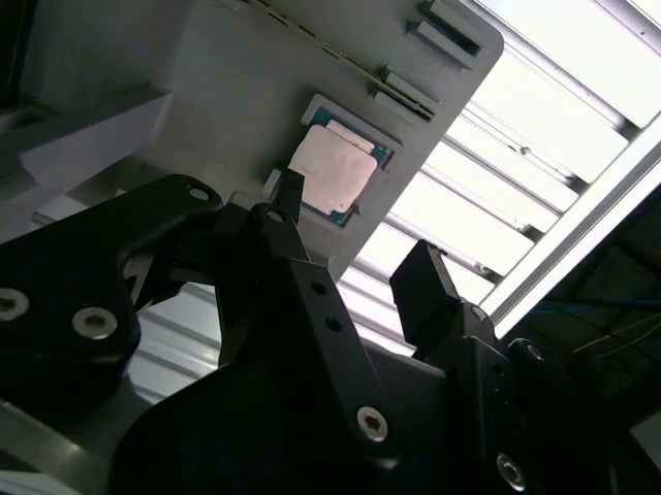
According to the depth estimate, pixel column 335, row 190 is 9 in from the camera.
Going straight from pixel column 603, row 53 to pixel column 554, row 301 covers 46 in.
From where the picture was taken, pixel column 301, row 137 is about 9 in away.
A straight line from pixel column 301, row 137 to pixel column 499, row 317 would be 8 in long.
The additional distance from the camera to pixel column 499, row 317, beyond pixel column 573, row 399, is 8 in.
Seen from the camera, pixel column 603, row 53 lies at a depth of 9 in.
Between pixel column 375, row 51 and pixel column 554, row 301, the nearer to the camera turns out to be pixel column 375, row 51.
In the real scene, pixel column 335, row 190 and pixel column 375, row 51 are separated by 3 in, point to point.
